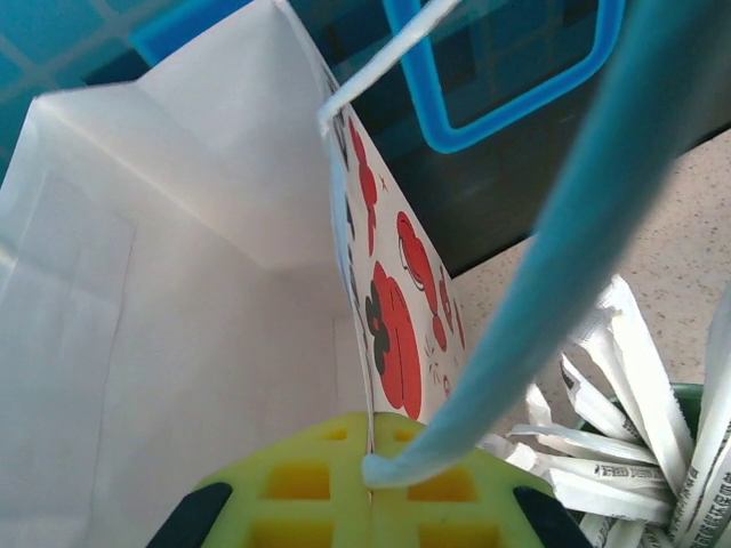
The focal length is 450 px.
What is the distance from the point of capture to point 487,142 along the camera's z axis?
29.5 cm

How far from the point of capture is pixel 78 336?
0.544 ft

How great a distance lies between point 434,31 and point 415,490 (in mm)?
222

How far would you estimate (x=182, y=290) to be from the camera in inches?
8.41

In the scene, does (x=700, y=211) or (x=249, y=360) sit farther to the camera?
(x=700, y=211)

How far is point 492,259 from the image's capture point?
402 mm

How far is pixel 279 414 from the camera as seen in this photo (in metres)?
0.256

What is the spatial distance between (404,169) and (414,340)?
0.153 metres

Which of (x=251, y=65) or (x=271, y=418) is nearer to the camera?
(x=251, y=65)

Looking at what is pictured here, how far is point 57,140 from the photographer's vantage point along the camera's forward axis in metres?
0.168

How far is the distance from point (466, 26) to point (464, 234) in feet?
0.555

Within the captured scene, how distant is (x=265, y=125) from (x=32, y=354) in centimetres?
11.9

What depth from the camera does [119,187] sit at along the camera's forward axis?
19.1 centimetres

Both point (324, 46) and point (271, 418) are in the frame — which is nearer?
point (324, 46)

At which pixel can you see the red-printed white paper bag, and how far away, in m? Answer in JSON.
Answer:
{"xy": [171, 285], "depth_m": 0.209}

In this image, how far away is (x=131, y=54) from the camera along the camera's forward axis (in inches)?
7.19

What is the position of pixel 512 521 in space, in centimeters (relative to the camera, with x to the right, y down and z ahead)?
(1.8, 3.1, 5.5)

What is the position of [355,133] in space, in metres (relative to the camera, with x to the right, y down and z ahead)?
(-0.003, -0.049, 0.157)
